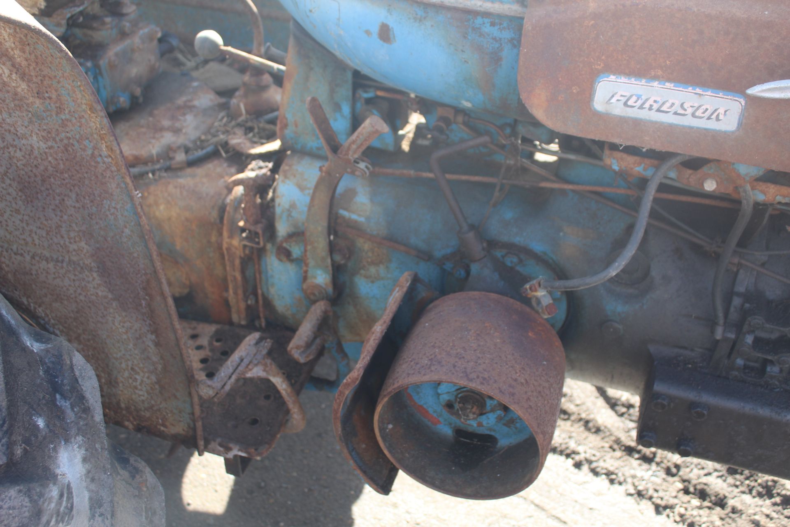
Input: how far away is the metal rod near (551, 185) from the spot at (408, 220)
Use a full sentence.
Output: The distance separating the spot at (408, 220) and the metal rod near (551, 185) is roughly 0.7 ft.
Input: Does the camera see the electrical wire near (632, 239) from a shorter distance than the footplate?
Output: Yes.
Input: Can you tell how far the rusty metal cylinder is from the camera? Use a full sentence.
Output: Measured from the camera, the rusty metal cylinder is 4.1 ft away.
